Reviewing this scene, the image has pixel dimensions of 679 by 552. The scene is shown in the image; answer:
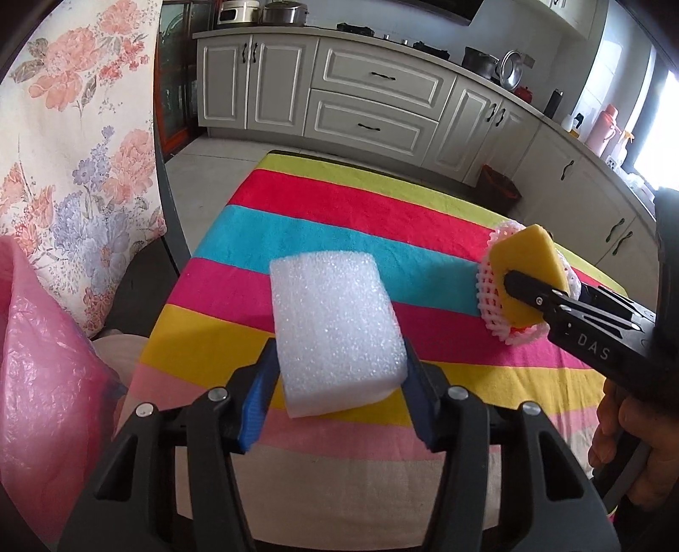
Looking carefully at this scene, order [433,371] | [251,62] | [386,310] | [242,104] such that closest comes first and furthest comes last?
[433,371] → [386,310] → [251,62] → [242,104]

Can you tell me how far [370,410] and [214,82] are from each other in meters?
1.784

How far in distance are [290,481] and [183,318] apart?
121 millimetres

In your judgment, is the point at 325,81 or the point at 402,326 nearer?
the point at 402,326

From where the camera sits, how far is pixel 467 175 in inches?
55.49

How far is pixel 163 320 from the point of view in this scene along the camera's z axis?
0.482 feet

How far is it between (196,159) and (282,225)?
5.000 feet

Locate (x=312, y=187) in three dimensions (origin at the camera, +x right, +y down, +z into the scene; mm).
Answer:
(-25, -94, 255)

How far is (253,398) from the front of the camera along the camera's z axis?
3.14 inches

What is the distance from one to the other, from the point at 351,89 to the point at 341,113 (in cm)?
15.9

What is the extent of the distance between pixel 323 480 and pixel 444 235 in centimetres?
23.8

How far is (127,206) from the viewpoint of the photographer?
0.311 m

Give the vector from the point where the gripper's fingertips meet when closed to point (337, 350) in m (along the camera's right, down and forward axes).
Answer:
(0.000, -0.008, -0.032)

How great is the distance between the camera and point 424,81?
102.6cm

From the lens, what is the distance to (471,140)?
4.020ft

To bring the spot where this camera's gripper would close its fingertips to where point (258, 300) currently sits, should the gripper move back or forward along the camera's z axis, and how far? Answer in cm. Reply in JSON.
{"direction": "forward", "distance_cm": 4.0}

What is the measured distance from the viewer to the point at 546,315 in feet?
0.396

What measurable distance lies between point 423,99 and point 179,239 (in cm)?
133.7

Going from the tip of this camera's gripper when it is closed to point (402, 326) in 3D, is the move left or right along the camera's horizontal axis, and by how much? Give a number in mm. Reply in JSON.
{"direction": "right", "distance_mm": 46}

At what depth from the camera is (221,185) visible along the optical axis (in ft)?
3.912

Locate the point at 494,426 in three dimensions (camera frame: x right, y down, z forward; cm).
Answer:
(5.1, 4.8, 6.4)

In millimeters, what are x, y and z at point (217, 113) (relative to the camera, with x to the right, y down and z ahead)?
(-772, -1067, 1308)

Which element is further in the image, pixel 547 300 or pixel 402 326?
pixel 402 326

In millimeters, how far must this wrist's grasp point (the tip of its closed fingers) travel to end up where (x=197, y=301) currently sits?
102

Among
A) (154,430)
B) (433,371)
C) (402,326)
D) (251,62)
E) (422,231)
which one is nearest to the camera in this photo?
(154,430)

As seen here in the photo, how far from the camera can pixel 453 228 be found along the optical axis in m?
0.262

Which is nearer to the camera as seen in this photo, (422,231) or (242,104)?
(422,231)
